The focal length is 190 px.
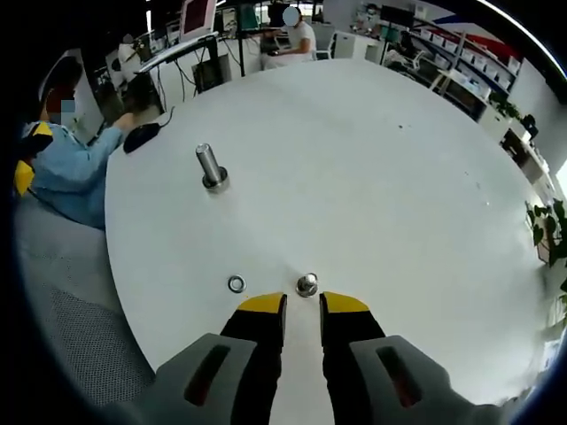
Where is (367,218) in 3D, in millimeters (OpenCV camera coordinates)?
(86, 9, 218)

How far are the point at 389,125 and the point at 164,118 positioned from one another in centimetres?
55.8

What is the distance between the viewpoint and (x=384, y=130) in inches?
12.67

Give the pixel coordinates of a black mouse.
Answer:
(142,137)

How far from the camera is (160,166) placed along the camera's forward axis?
0.869 ft

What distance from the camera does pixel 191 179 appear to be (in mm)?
247

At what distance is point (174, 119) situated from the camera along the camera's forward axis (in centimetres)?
35.4

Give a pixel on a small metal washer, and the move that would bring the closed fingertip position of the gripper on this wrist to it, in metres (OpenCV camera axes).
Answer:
(236, 283), offset (-0.073, 0.019, 0.047)

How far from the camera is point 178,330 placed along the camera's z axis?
0.141 meters

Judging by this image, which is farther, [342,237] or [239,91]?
[239,91]

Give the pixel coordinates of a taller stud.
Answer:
(210,166)

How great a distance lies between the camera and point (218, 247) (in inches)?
7.66

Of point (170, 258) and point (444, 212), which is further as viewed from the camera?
point (444, 212)

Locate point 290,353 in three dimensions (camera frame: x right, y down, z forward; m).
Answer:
(-0.006, 0.135, 0.140)

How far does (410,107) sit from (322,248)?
0.502 meters

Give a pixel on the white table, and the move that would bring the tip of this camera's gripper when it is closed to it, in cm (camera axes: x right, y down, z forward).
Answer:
(354,159), offset (7.7, -13.3, 14.2)

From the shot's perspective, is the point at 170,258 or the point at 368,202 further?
the point at 368,202

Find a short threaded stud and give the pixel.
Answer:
(306,284)

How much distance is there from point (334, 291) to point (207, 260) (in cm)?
13.9

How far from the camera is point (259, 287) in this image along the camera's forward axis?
6.85 inches

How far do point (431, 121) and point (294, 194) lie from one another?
0.464m

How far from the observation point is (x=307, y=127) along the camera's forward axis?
1.025ft
